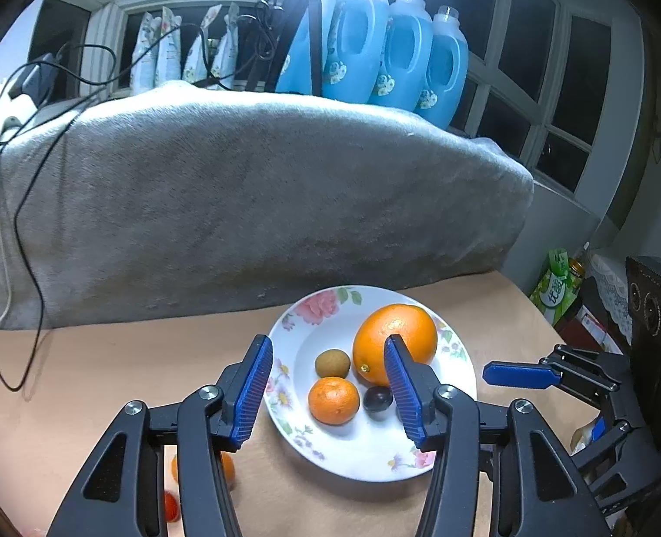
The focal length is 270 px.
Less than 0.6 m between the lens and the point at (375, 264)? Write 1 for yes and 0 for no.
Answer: 1
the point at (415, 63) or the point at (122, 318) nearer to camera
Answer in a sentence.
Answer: The closer one is the point at (122, 318).
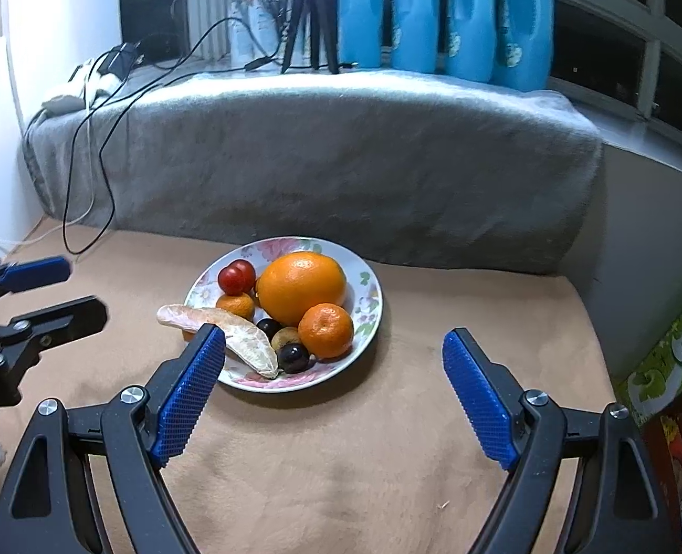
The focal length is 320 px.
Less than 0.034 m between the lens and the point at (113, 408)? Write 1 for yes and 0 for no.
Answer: 0
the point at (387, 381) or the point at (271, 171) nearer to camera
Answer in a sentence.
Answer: The closer one is the point at (387, 381).
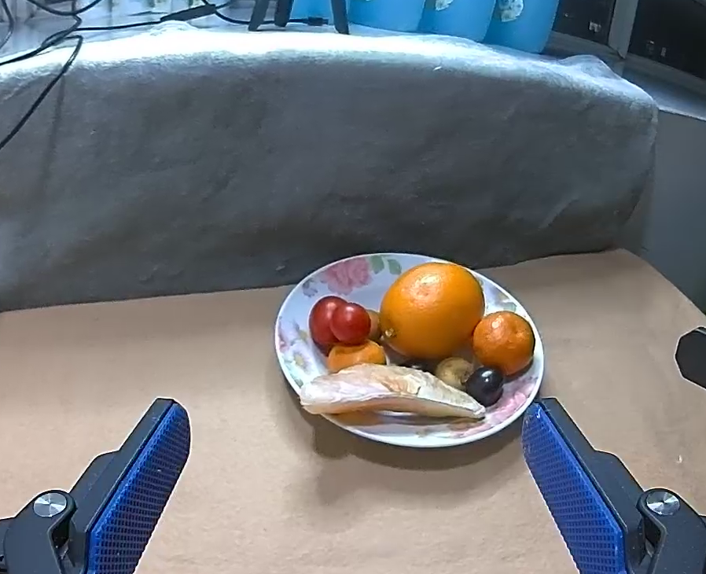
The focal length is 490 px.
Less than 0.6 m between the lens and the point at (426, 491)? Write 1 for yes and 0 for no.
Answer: 1
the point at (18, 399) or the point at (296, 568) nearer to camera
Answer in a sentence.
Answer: The closer one is the point at (296, 568).
